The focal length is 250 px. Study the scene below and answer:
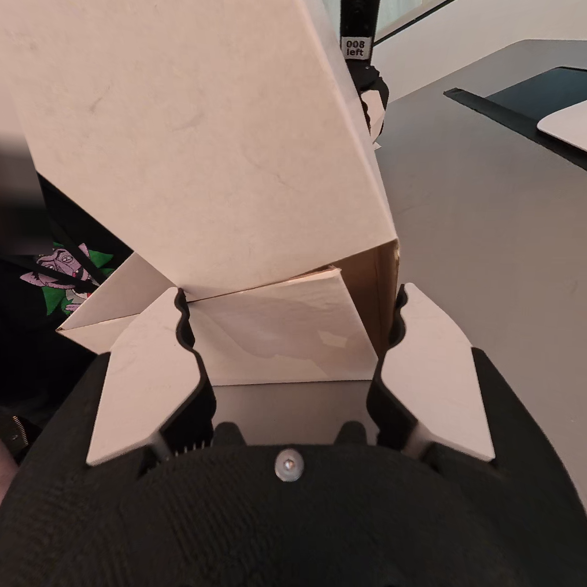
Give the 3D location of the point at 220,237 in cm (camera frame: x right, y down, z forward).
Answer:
(-2.7, -2.1, 9.1)

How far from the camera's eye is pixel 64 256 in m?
0.406

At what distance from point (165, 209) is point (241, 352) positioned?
10.4 centimetres

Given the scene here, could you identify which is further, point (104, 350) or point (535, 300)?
point (104, 350)

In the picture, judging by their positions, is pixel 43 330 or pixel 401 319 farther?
pixel 43 330

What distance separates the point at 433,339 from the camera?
0.278 ft

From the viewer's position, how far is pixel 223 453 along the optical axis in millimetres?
52

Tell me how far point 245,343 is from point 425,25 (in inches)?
120.77

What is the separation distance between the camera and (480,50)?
6.656 ft

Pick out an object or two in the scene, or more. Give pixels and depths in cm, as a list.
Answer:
- dark mat (524, 92): 36.0 cm

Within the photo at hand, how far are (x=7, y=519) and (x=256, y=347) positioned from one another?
0.114 meters

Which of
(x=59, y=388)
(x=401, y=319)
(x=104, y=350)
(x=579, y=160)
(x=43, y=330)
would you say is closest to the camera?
(x=401, y=319)

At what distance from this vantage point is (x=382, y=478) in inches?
1.88

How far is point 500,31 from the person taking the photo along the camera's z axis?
6.393ft

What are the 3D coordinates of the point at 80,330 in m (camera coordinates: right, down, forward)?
(-0.155, 0.027, 0.179)

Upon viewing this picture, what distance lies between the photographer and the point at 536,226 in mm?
195

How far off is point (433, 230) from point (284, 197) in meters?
0.221

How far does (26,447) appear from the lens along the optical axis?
481mm
